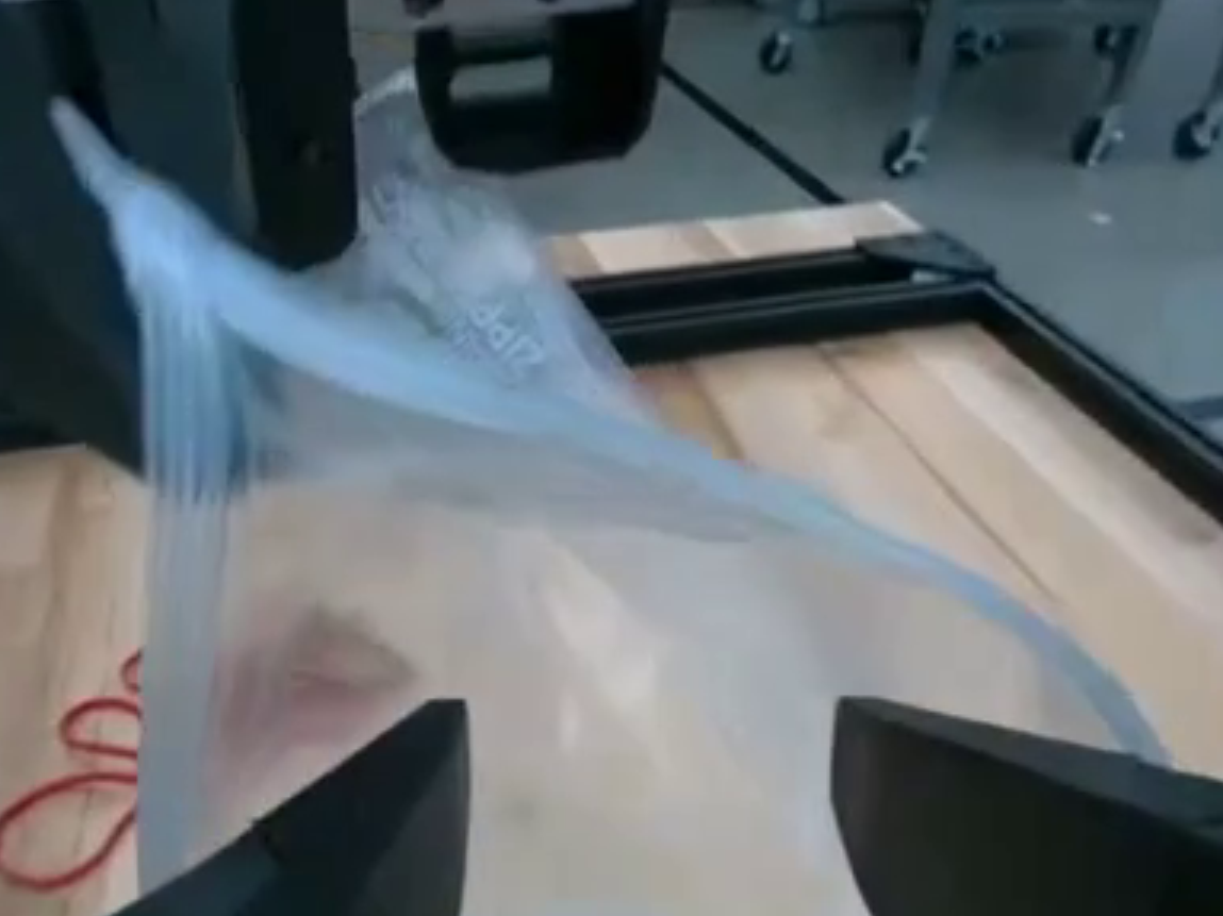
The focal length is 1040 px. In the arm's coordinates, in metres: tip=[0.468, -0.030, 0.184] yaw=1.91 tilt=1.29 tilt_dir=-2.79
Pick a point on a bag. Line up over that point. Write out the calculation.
Bag: pixel (668, 869)
Where the gripper would land: below the picture
Error right in the picture: about 0.014 m
Error up in the picture: about 0.119 m
Picture right, in the arm's axes = (cos(yaw), sin(yaw)) = (cos(1.91), sin(1.91)) = (-0.333, 0.943)
Picture up, in the arm's axes = (-sin(yaw), cos(yaw)) = (-0.943, -0.333)
Move = error right * picture right + error up * picture up = 0.014 * (-0.333, 0.943) + 0.119 * (-0.943, -0.333) = (-0.117, -0.026) m
Goal = tip + move = (0.468, -0.030) + (-0.117, -0.026) = (0.351, -0.056) m
Length of the move = sqrt((-0.117)^2 + (-0.026)^2) = 0.120 m
Lined up before the move (within 0.02 m)? 0.120 >= 0.02, so no
